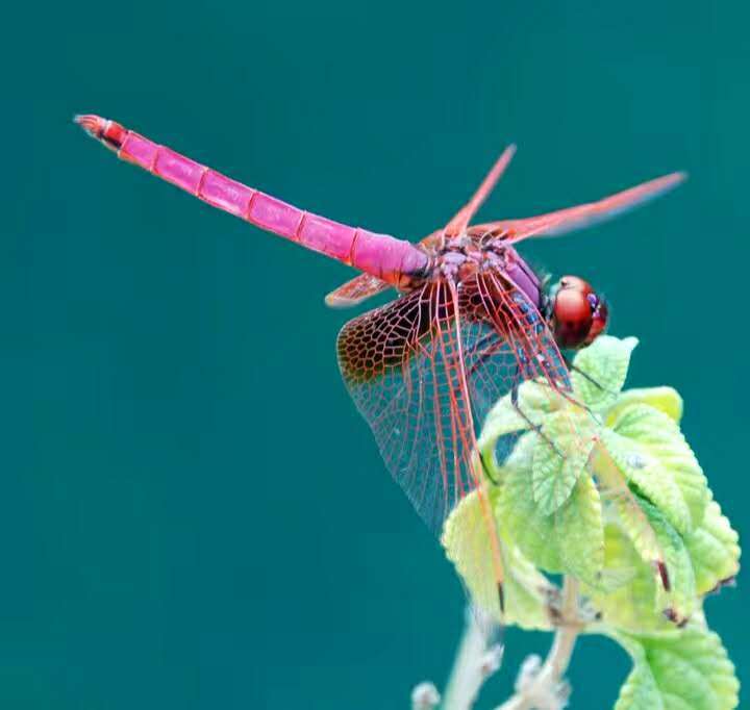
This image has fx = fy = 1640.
| the pink dragonfly @ (430, 320) estimated length | 3.7 cm |
| Distance (the pink dragonfly @ (430, 320), the green leaf @ (554, 529)) | 1.8 cm |
